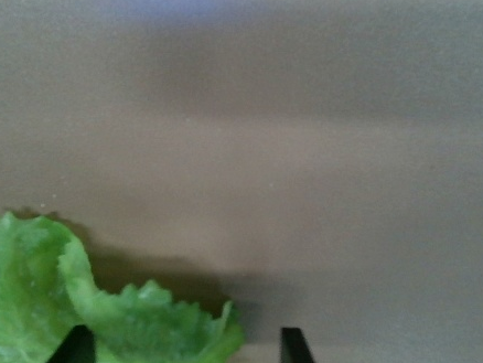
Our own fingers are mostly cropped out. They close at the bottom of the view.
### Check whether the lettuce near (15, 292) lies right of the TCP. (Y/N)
N

